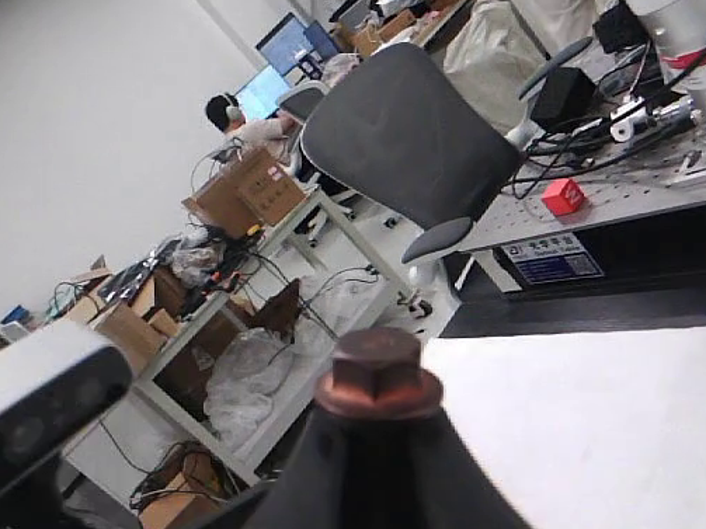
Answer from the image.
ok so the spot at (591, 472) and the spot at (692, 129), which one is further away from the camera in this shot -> the spot at (692, 129)
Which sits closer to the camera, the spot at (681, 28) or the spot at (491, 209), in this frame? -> the spot at (681, 28)
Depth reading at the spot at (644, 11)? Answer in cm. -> about 67.8 centimeters
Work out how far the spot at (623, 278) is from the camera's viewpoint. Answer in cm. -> about 78.6 centimeters
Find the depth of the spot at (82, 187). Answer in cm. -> about 377.3 centimeters
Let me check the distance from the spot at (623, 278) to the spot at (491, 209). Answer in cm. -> about 26.0 centimeters
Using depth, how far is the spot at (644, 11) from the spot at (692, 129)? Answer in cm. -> about 17.3 centimeters
